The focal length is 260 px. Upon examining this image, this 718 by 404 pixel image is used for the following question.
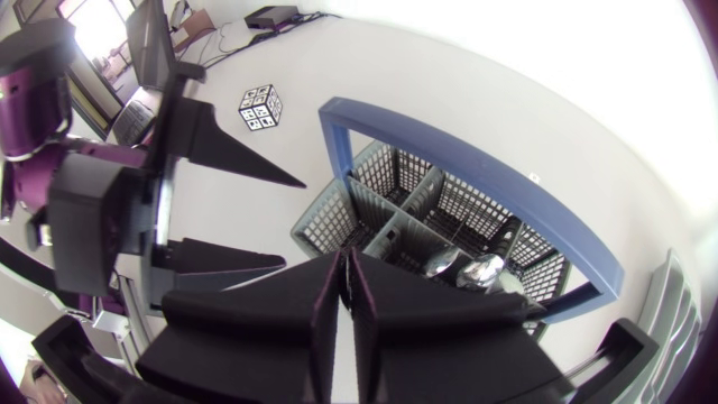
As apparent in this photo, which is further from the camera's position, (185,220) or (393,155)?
(185,220)

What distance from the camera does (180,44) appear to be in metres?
1.35

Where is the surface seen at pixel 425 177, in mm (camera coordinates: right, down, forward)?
(70, -10, 226)

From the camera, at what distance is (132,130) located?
608 millimetres

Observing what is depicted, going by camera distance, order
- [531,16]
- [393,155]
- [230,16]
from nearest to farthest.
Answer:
1. [393,155]
2. [531,16]
3. [230,16]

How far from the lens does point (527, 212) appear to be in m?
0.09

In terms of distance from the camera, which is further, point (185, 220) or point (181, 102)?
point (185, 220)

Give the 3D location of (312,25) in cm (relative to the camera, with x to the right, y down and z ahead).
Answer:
(-12.2, -54.7, 72.0)

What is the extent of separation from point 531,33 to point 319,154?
0.51 metres

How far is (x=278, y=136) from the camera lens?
450 mm

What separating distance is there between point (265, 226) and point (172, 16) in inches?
44.78

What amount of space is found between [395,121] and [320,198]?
125 millimetres

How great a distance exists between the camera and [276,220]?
359mm

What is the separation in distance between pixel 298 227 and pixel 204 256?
9.6 centimetres

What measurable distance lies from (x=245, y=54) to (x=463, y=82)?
66.6 centimetres

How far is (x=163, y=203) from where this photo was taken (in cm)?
11.4

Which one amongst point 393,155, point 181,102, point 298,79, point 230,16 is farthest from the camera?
point 230,16

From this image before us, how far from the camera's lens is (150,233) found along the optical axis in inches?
4.16

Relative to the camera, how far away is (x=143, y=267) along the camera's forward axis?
10.7cm

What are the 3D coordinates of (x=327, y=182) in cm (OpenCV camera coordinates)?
(-3.2, -1.0, 37.7)

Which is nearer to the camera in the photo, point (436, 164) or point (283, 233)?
point (436, 164)

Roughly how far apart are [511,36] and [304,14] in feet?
2.26

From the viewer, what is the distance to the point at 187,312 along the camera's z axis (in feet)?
0.12
